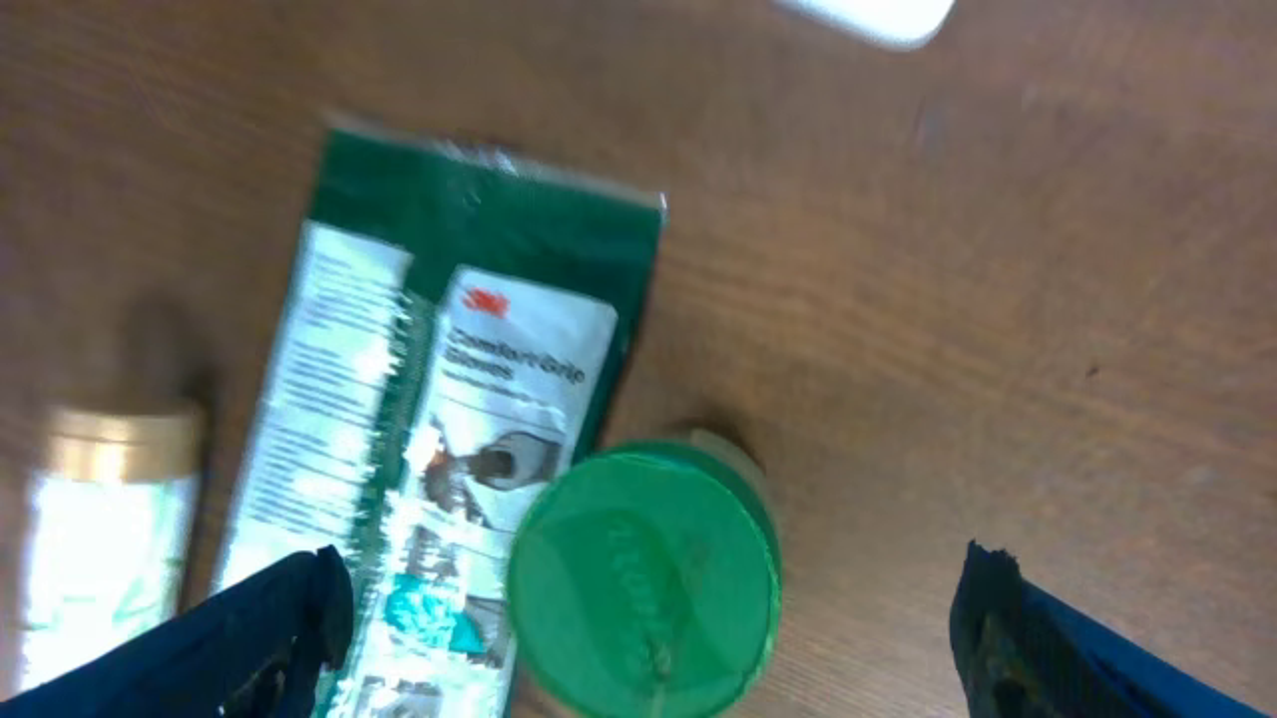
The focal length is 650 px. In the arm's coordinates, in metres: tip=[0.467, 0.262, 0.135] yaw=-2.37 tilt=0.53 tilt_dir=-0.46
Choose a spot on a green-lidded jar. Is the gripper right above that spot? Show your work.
Green-lidded jar: pixel (645, 559)
Where the gripper would land: (678, 524)
Gap right in the picture ≈ -0.008 m
Gap up in the picture ≈ -0.008 m
Picture right, in the arm's axes = (cos(yaw), sin(yaw)) = (cos(-2.37), sin(-2.37)) = (-0.717, -0.697)
Picture up, in the arm's axes = (-sin(yaw), cos(yaw)) = (0.697, -0.717)
Move = gap right × picture right + gap up × picture up = -0.008 × (-0.717, -0.697) + (-0.008) × (0.697, -0.717) = (0.000, 0.011) m
Goal = tip + move = (0.467, 0.262) + (0.000, 0.011) = (0.467, 0.273) m
Length of the move = √(0.000² + 0.011²) = 0.011 m
Lined up (within 0.02 m)? 0.011 < 0.02, so yes
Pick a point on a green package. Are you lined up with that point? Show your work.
Green package: pixel (475, 252)
Where the gripper would land: (678, 524)
Gap right in the picture ≈ -0.087 m
Gap up in the picture ≈ 0.084 m
Picture right, in the arm's axes = (cos(yaw), sin(yaw)) = (cos(-2.37), sin(-2.37)) = (-0.717, -0.697)
Picture up, in the arm's axes = (-sin(yaw), cos(yaw)) = (0.697, -0.717)
Move = gap right × picture right + gap up × picture up = -0.087 × (-0.717, -0.697) + 0.084 × (0.697, -0.717) = (0.121, 0.000) m
Goal = tip + move = (0.467, 0.262) + (0.121, 0.000) = (0.588, 0.262) m
Length of the move = √(0.121² + 0.000²) = 0.121 m
Lined up (within 0.02 m)? 0.121 ≥ 0.02, so no
